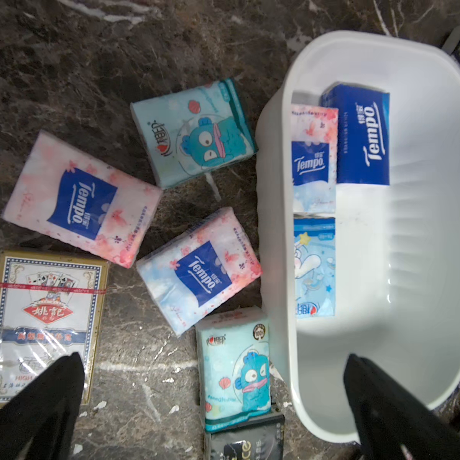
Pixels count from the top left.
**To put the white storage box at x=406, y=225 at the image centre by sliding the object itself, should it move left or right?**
Left.

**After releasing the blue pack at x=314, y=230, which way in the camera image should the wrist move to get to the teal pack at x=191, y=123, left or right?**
Left.

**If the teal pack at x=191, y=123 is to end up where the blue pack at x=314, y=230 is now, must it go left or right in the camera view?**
Right.

